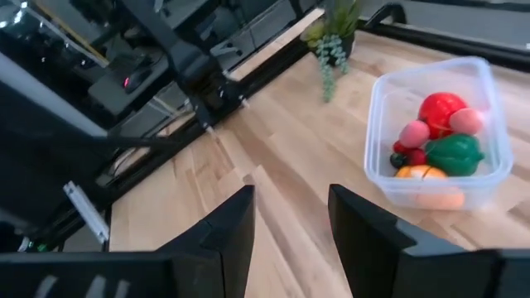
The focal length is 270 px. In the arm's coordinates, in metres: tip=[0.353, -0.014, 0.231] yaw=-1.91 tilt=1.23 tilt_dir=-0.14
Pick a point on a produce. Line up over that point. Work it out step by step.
Produce: at (442, 103)
Where the gripper would land: below the image
Error right in the image ≈ 0.128 m
Error up in the image ≈ 0.211 m
Image right, in the arm's axes = (cos(yaw), sin(yaw)) = (cos(-1.91), sin(-1.91)) = (-0.333, -0.943)
Image up, in the arm's axes = (-sin(yaw), cos(yaw)) = (0.943, -0.333)
Move = error right · image right + error up · image up = 0.128 · (-0.333, -0.943) + 0.211 · (0.943, -0.333) = (0.156, -0.191) m
Goal = tip + move = (0.353, -0.014) + (0.156, -0.191) = (0.509, -0.205) m
Distance to move = √(0.156² + (-0.191)²) = 0.247 m
Lined up already (within 0.02 m)? 0.247 ≥ 0.02, so no
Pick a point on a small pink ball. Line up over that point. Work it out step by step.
Small pink ball: at (415, 132)
Where the gripper would land: below the image
Error right in the image ≈ 0.087 m
Error up in the image ≈ 0.187 m
Image right, in the arm's axes = (cos(yaw), sin(yaw)) = (cos(-1.91), sin(-1.91)) = (-0.333, -0.943)
Image up, in the arm's axes = (-sin(yaw), cos(yaw)) = (0.943, -0.333)
Move = error right · image right + error up · image up = 0.087 · (-0.333, -0.943) + 0.187 · (0.943, -0.333) = (0.147, -0.144) m
Goal = tip + move = (0.353, -0.014) + (0.147, -0.144) = (0.500, -0.158) m
Distance to move = √(0.147² + (-0.144)²) = 0.206 m
Lined up already (within 0.02 m)? 0.206 ≥ 0.02, so no
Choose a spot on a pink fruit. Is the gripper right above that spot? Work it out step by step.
Pink fruit: at (466, 122)
Where the gripper would land: below the image
Error right in the image ≈ 0.134 m
Error up in the image ≈ 0.167 m
Image right, in the arm's axes = (cos(yaw), sin(yaw)) = (cos(-1.91), sin(-1.91)) = (-0.333, -0.943)
Image up, in the arm's axes = (-sin(yaw), cos(yaw)) = (0.943, -0.333)
Move = error right · image right + error up · image up = 0.134 · (-0.333, -0.943) + 0.167 · (0.943, -0.333) = (0.113, -0.182) m
Goal = tip + move = (0.353, -0.014) + (0.113, -0.182) = (0.466, -0.196) m
Distance to move = √(0.113² + (-0.182)²) = 0.214 m
Lined up (within 0.02 m)? 0.214 ≥ 0.02, so no
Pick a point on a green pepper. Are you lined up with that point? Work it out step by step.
Green pepper: at (455, 156)
Where the gripper would land: below the image
Error right in the image ≈ 0.111 m
Error up in the image ≈ 0.142 m
Image right, in the arm's axes = (cos(yaw), sin(yaw)) = (cos(-1.91), sin(-1.91)) = (-0.333, -0.943)
Image up, in the arm's axes = (-sin(yaw), cos(yaw)) = (0.943, -0.333)
Move = error right · image right + error up · image up = 0.111 · (-0.333, -0.943) + 0.142 · (0.943, -0.333) = (0.097, -0.152) m
Goal = tip + move = (0.353, -0.014) + (0.097, -0.152) = (0.450, -0.166) m
Distance to move = √(0.097² + (-0.152)²) = 0.180 m
Lined up (within 0.02 m)? 0.180 ≥ 0.02, so no
